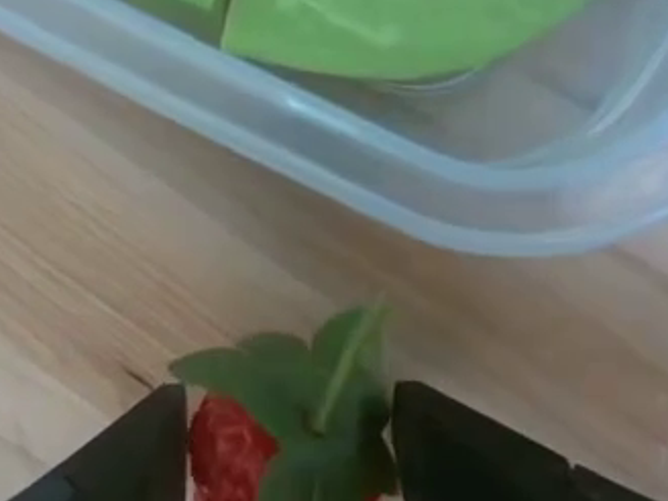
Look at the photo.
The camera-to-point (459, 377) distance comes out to 0.12 m.
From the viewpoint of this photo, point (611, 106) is 0.12 m away.
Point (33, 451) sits 0.12 m from the camera.
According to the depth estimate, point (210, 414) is 0.10 m from the camera.
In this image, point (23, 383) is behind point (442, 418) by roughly 0.03 m.
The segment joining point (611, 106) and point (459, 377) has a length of 0.05 m.
